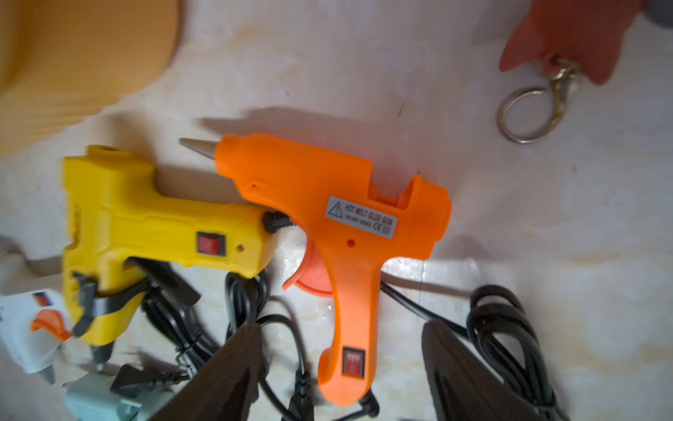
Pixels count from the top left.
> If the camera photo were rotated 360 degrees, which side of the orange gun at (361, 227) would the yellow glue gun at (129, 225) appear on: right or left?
left
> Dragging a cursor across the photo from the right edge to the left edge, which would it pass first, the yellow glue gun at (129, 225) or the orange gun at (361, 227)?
the orange gun
